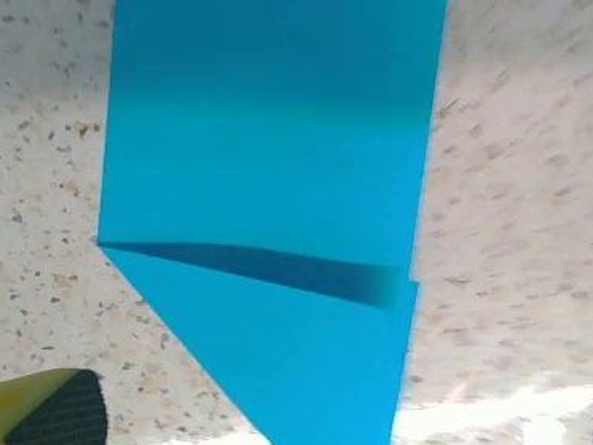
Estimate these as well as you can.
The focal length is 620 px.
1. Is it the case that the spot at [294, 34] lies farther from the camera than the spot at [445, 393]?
No.
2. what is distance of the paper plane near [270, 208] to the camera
Roughly 18.8 centimeters.
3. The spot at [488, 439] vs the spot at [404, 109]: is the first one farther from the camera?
Yes.
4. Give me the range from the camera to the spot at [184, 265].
Roughly 19.4 centimeters.
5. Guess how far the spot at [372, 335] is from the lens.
Roughly 19.0 centimeters.
